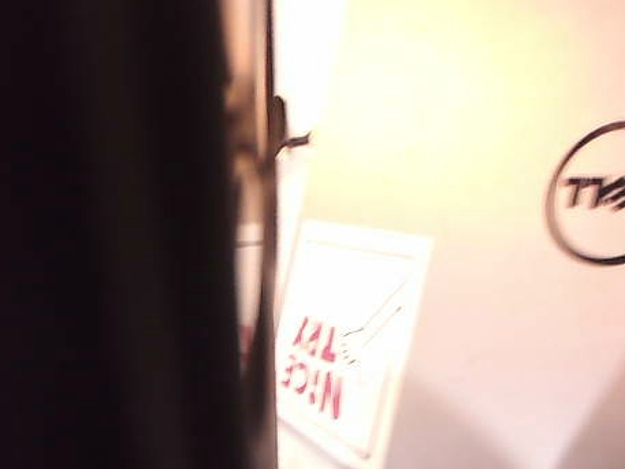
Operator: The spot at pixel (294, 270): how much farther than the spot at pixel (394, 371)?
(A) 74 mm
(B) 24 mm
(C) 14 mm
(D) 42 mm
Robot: (A)
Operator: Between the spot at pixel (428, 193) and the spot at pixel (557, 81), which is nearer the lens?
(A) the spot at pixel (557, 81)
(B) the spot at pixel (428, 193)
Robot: (A)
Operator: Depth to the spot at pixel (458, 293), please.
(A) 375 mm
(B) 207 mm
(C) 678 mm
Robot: (B)
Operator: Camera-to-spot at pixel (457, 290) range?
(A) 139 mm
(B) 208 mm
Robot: (B)
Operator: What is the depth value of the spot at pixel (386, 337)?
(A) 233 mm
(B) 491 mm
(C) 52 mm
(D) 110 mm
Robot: (A)
